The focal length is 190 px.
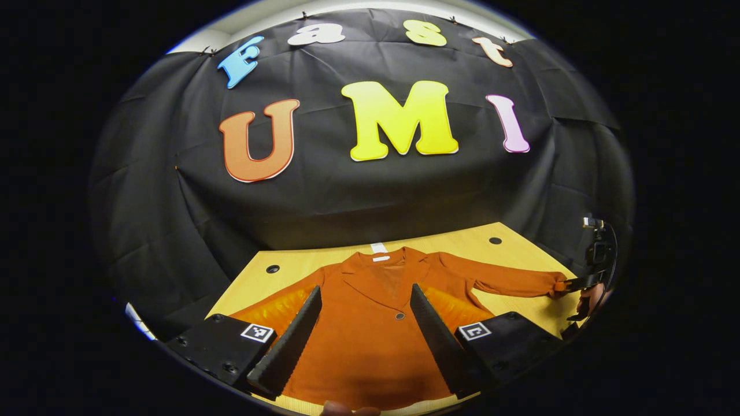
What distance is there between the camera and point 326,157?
53.8 centimetres

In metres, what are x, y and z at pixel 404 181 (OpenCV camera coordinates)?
(0.117, -0.110, 0.577)

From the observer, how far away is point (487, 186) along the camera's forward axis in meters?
0.607

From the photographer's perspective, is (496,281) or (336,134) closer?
(496,281)

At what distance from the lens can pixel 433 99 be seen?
50.1 centimetres

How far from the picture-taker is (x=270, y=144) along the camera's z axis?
1.642 feet

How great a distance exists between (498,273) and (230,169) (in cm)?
86.6

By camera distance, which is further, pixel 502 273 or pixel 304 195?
pixel 304 195

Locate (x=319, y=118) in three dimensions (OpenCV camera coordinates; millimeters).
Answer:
(-158, -340, 510)

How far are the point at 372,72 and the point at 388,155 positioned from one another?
14.34 inches

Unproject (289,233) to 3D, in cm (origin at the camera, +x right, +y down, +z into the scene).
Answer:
(-28.3, 8.7, 62.0)

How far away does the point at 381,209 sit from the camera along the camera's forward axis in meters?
0.614

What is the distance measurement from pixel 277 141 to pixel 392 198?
0.431 meters

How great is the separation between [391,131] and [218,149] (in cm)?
60.1

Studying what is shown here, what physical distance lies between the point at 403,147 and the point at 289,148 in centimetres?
35.7

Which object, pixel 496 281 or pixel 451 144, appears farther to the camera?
pixel 451 144

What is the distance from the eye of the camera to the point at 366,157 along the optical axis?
54.5 centimetres

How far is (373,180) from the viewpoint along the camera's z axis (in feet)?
1.877

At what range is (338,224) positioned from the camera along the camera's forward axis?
24.48 inches

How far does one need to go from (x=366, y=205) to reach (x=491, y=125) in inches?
23.88

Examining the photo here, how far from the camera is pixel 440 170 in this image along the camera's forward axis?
0.570 meters
